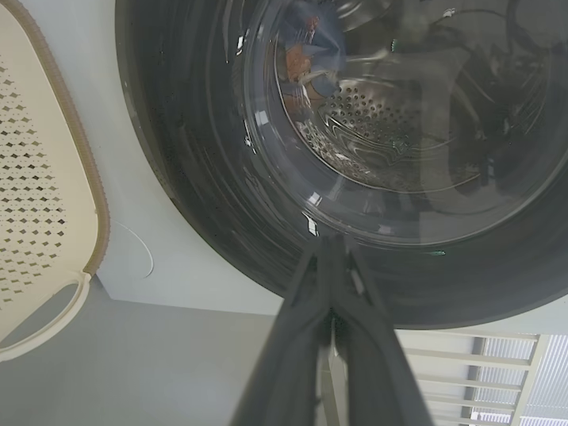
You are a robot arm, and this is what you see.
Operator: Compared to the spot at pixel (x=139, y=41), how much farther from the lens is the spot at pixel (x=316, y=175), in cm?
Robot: 10.3 cm
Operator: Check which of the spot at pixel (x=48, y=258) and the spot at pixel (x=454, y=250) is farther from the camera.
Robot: the spot at pixel (x=48, y=258)
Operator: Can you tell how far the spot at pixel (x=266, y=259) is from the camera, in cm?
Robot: 40.6 cm
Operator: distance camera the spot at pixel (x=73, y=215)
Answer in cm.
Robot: 44.7 cm
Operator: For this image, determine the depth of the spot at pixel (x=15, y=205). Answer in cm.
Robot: 45.4 cm
